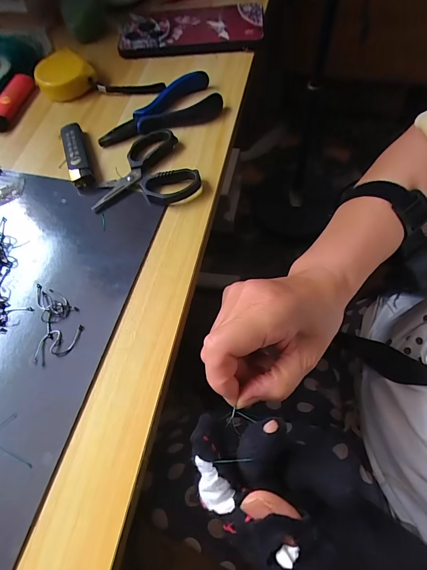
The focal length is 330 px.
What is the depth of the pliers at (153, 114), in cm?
31.5
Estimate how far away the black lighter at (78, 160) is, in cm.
29.8
